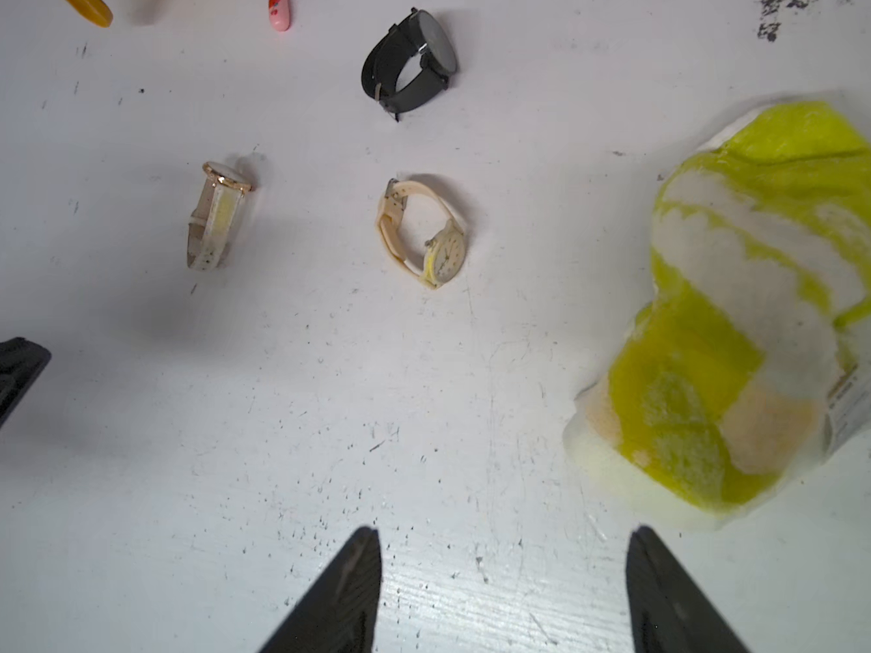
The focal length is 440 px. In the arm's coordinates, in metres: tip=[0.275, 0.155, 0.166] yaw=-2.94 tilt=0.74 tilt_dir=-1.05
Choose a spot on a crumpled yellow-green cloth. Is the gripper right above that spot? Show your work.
Crumpled yellow-green cloth: at (752, 319)
Spot straight below the gripper: (582, 465)
Offset right in the picture ≈ 0.064 m
Offset up in the picture ≈ 0.053 m
Picture right, in the arm's axes = (cos(yaw), sin(yaw)) = (cos(-2.94), sin(-2.94)) = (-0.980, -0.200)
Picture up, in the arm's axes = (-sin(yaw), cos(yaw)) = (0.200, -0.980)
Move = offset right × picture right + offset up × picture up = 0.064 × (-0.980, -0.200) + 0.053 × (0.200, -0.980) = (-0.052, -0.065) m
Target = tip + move = (0.275, 0.155) + (-0.052, -0.065) = (0.223, 0.090) m
Distance to move = √((-0.052)² + (-0.065)²) = 0.083 m
Lined up (within 0.02 m)? 0.083 ≥ 0.02, so no
